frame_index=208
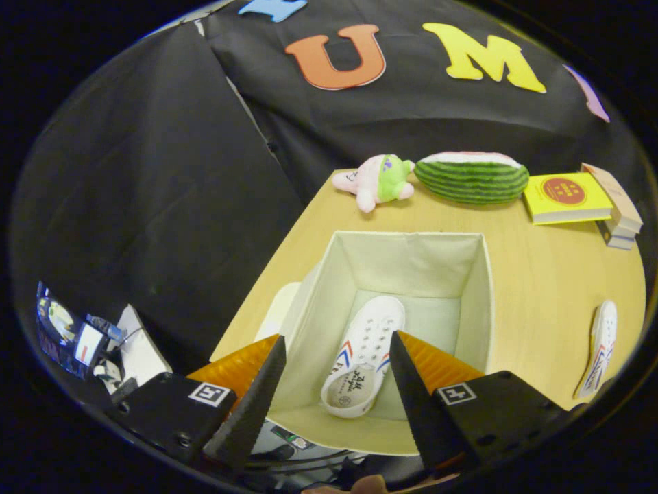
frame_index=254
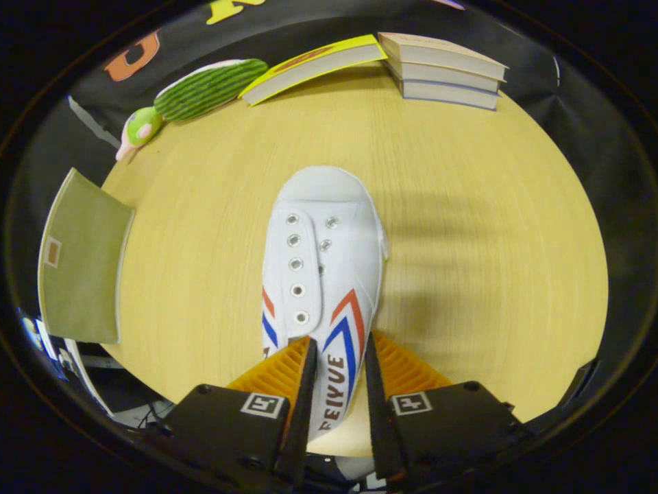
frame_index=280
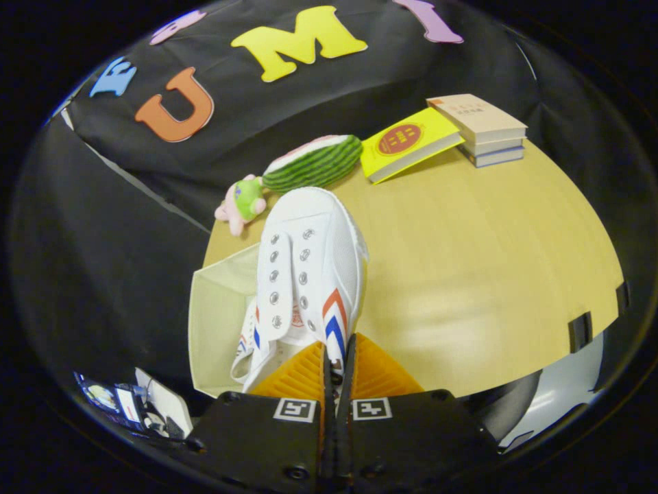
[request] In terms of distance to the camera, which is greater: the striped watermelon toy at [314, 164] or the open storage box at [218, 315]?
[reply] the striped watermelon toy
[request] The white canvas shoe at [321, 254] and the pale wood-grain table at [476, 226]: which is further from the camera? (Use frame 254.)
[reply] the pale wood-grain table
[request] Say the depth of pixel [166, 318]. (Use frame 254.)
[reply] 7.5 inches
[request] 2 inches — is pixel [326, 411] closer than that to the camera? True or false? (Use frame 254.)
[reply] false
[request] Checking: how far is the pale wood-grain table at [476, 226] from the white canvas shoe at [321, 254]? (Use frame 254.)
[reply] 5.9 inches
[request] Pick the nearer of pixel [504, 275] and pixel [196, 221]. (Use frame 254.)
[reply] pixel [504, 275]
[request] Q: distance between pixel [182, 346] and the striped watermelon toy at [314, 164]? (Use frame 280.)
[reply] 43.4 inches
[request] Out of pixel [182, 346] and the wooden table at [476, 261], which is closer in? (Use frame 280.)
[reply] the wooden table at [476, 261]
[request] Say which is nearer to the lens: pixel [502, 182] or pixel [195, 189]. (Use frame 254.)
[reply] pixel [502, 182]
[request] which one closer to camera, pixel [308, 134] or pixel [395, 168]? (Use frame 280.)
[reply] pixel [395, 168]
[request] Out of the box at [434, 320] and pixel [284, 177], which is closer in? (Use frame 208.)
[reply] the box at [434, 320]
